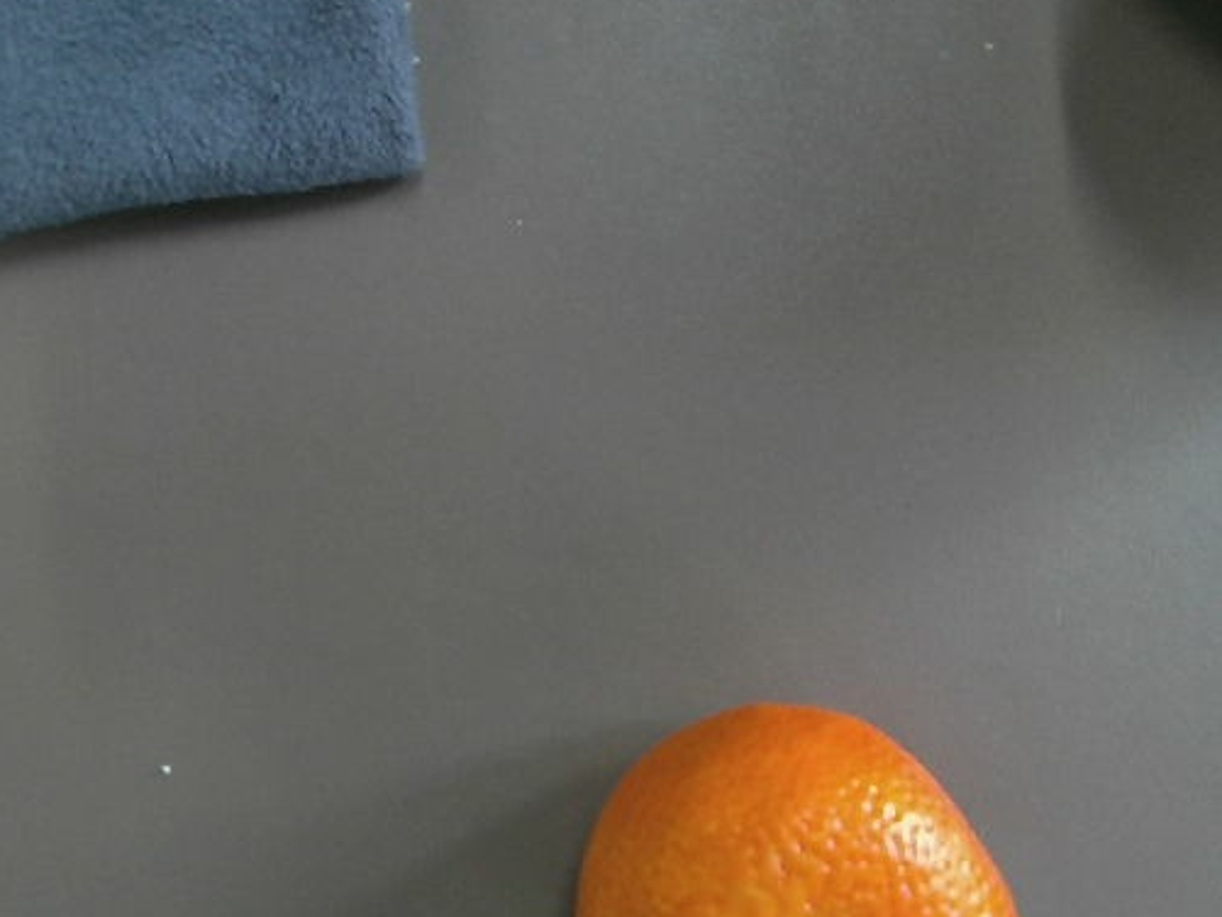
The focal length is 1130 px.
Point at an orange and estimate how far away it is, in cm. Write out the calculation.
Location: (793, 898)
Endpoints: (581, 880), (1003, 880)
Size in the image = 1003 - 581 = 422 px
True size ≈ 6.7 cm
Depth = focal length · true size / size in the image = 1130 · 6.7 / 422 = 17.9 cm
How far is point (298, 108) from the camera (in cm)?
22.2
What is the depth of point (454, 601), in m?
0.226
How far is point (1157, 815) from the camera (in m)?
0.220
